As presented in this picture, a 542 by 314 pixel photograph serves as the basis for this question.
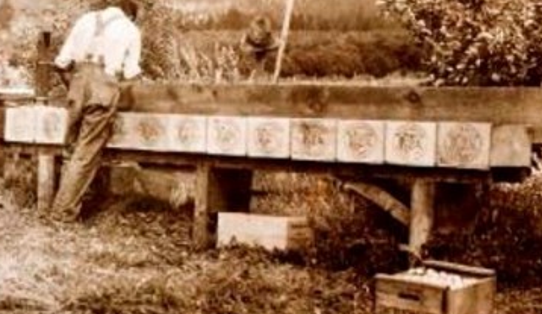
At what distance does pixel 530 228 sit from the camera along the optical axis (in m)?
7.11

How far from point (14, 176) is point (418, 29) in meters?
4.36

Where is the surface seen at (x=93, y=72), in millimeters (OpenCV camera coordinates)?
(-1531, -730, 8284)

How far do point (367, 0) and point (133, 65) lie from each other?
11.4 metres

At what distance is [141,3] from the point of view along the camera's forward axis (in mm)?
14993

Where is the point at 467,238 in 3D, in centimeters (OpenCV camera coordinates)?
(137, 57, 691)

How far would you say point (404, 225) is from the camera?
7.09 meters

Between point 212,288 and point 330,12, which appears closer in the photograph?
point 212,288

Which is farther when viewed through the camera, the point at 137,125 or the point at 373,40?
the point at 373,40

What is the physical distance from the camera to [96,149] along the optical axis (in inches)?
326

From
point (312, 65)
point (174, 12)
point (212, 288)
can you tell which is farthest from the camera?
point (312, 65)

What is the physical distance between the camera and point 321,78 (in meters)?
18.3

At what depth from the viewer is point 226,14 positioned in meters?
20.5

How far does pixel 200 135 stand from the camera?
7662 mm

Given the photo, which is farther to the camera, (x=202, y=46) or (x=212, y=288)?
(x=202, y=46)

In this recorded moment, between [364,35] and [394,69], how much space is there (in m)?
1.17

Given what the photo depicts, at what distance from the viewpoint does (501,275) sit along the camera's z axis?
6742mm

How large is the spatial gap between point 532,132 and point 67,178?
13.3ft

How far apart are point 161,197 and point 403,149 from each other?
339 cm

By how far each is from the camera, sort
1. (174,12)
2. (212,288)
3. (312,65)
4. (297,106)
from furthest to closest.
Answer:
(312,65) → (174,12) → (297,106) → (212,288)

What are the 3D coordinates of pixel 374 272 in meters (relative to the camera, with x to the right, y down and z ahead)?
(0.71, 0.79, 6.75)

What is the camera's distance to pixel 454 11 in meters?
8.76

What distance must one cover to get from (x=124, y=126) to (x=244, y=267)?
6.70 feet
